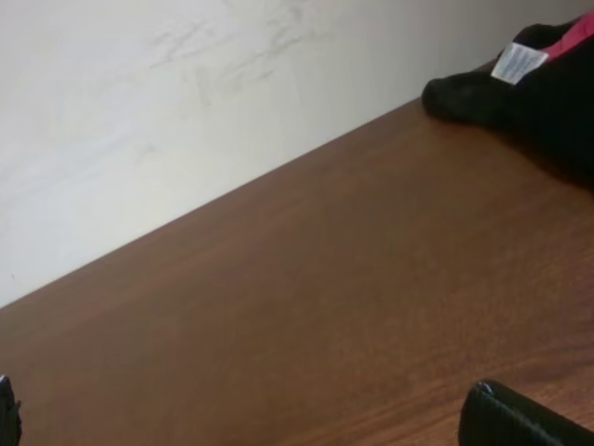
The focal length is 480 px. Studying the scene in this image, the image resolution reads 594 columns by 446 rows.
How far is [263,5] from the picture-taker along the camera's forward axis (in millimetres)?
537

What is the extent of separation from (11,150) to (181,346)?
1.145 ft

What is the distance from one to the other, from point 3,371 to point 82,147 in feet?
0.908

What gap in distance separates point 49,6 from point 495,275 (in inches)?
20.00

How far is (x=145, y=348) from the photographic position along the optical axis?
1.379 ft

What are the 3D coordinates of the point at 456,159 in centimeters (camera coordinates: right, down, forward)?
(14.9, -6.0, 47.0)

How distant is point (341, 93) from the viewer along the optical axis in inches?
23.71

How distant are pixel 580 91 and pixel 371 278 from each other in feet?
0.702

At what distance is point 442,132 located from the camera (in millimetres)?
525

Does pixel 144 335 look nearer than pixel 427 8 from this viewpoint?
Yes

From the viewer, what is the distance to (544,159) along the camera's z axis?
41.7cm

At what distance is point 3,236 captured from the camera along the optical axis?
0.592 metres

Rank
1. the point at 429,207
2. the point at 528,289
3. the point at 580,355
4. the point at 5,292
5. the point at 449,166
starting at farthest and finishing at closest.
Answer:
the point at 5,292 > the point at 449,166 > the point at 429,207 > the point at 528,289 > the point at 580,355

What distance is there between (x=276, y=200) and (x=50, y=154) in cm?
28.7

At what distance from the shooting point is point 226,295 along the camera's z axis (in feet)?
1.437

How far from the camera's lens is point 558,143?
0.394 metres

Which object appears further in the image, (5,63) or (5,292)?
(5,292)

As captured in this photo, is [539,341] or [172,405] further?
[172,405]

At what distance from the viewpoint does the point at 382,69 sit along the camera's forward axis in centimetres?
60.0

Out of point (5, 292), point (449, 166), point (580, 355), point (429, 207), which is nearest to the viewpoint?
point (580, 355)

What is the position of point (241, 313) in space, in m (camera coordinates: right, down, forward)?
(-0.049, 0.078, 0.408)

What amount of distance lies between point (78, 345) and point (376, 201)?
33.7cm

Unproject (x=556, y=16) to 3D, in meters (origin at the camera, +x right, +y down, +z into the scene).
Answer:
(0.312, -0.250, 0.617)
